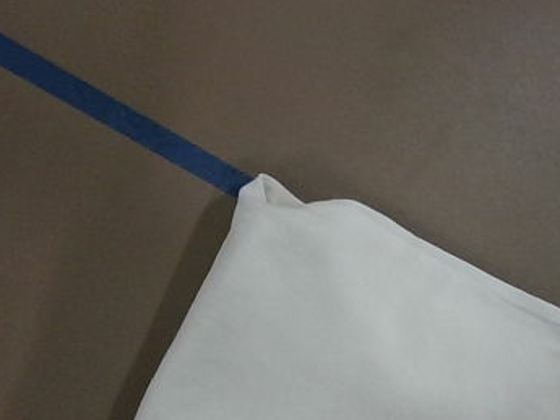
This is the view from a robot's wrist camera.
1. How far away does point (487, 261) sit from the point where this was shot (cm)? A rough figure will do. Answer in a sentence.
The camera is separated from point (487, 261) by 31 centimetres.
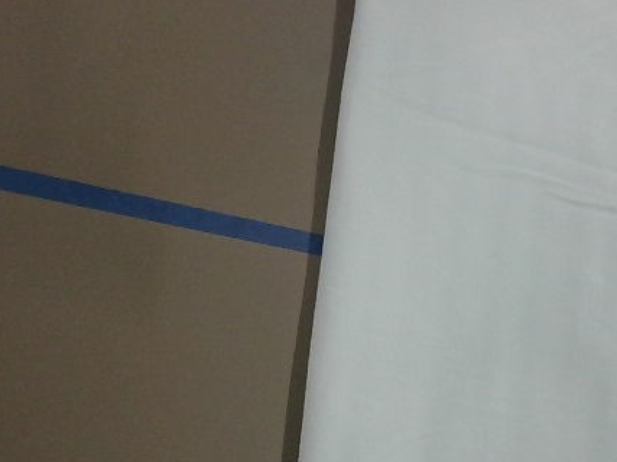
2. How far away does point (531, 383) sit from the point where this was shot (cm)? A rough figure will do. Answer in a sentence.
The camera is separated from point (531, 383) by 33 centimetres.
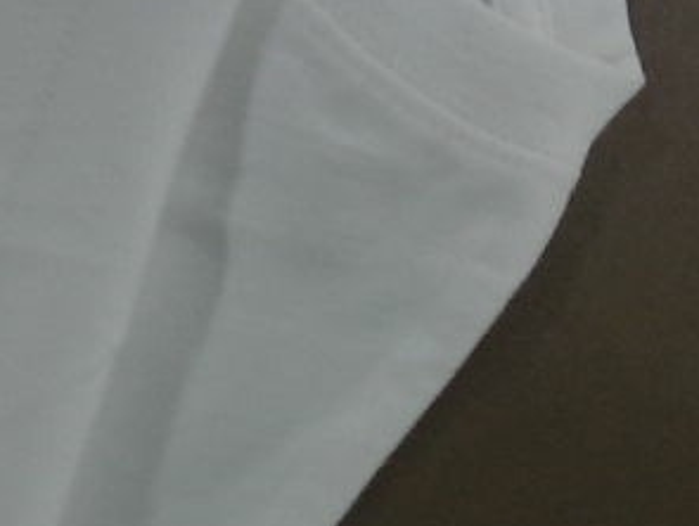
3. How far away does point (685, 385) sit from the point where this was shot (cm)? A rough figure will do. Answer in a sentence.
The camera is separated from point (685, 385) by 21 centimetres.
